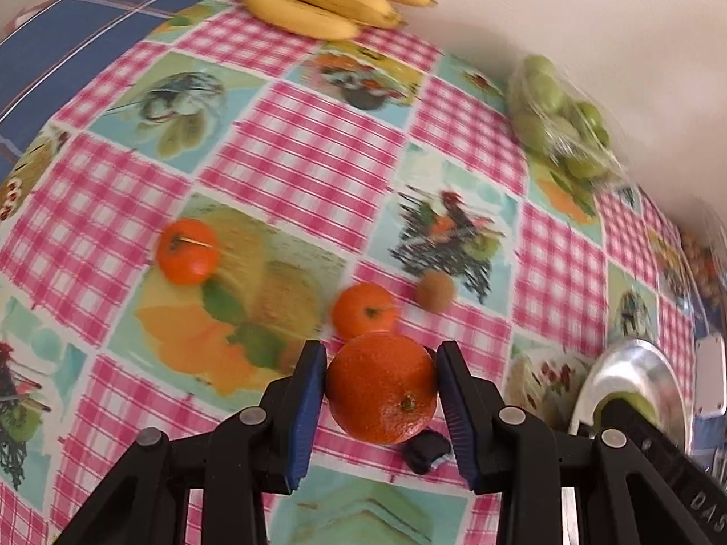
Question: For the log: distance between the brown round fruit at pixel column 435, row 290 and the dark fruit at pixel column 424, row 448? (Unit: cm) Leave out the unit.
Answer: 9.6

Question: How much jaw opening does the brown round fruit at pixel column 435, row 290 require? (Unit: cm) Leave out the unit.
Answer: 2.6

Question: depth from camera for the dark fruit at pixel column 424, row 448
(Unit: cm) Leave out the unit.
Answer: 17.3

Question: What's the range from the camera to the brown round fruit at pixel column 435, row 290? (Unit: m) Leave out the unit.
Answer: 0.216

